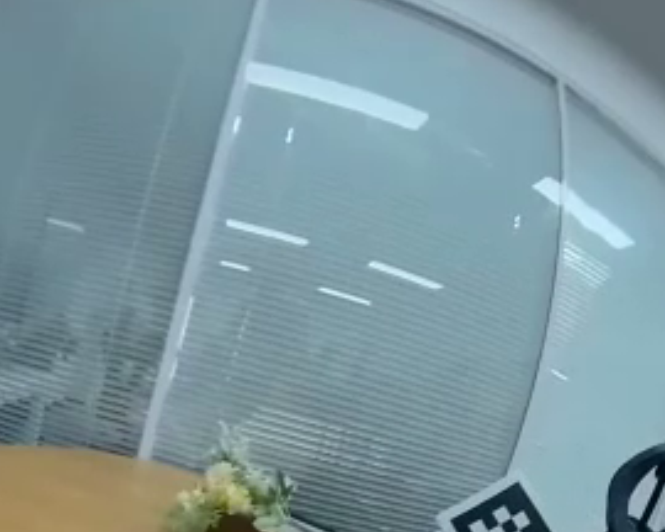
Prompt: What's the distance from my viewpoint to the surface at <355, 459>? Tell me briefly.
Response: The depth of the surface at <355, 459> is 94.5 cm.

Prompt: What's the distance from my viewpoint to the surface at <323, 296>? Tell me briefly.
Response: The depth of the surface at <323, 296> is 100.3 cm.

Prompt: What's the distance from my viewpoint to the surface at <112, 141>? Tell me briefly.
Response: The depth of the surface at <112, 141> is 92.7 cm.

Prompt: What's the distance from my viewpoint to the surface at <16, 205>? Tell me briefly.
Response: The depth of the surface at <16, 205> is 80.0 cm.

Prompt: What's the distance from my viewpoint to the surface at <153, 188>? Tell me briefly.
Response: The depth of the surface at <153, 188> is 93.4 cm.

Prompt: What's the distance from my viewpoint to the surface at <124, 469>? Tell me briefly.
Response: The depth of the surface at <124, 469> is 64.6 cm.

